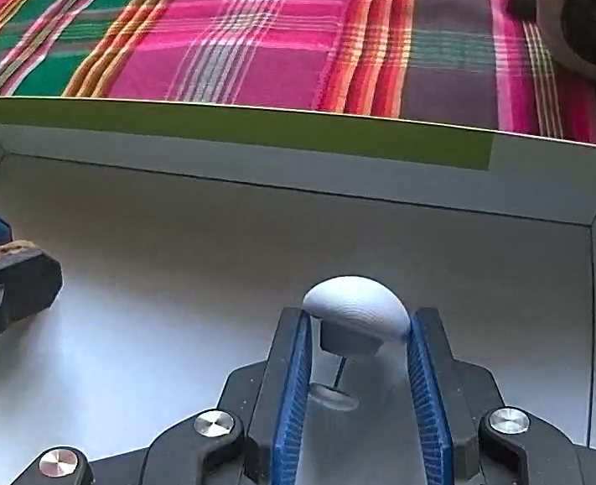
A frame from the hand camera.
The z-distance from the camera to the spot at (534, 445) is 7 centimeters.
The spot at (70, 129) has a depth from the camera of 17 centimeters.
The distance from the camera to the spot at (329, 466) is 12 centimeters.
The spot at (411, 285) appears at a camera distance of 14 centimeters.
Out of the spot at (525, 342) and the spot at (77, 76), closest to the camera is the spot at (525, 342).
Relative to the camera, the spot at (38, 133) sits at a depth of 18 centimeters.
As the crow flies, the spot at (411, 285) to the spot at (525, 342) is 4 centimeters.
